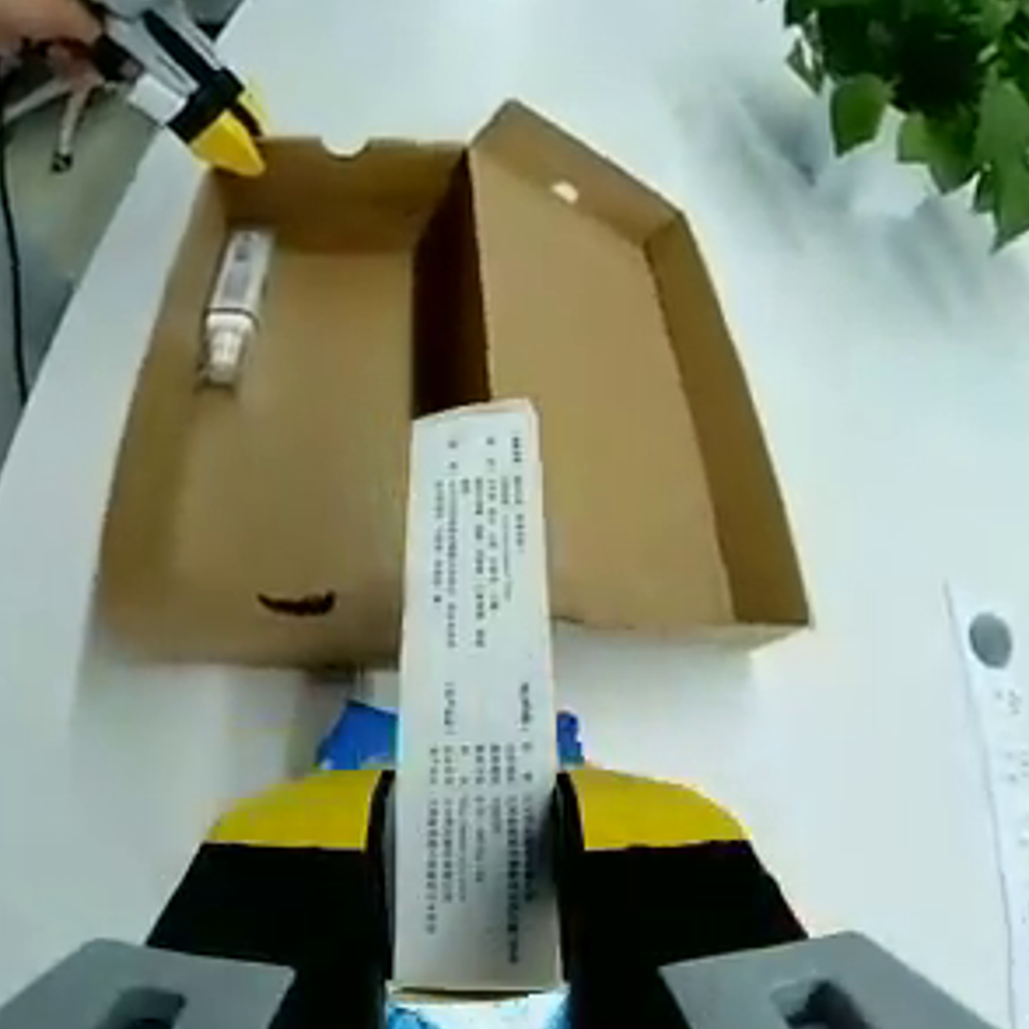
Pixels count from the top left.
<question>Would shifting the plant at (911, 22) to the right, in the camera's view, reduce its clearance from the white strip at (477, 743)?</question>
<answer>no</answer>
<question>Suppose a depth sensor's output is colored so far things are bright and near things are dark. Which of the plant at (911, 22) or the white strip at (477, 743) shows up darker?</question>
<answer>the white strip</answer>
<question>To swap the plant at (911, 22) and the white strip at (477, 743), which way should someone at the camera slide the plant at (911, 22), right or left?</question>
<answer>left</answer>
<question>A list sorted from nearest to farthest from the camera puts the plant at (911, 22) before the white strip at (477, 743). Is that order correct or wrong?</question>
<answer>wrong</answer>
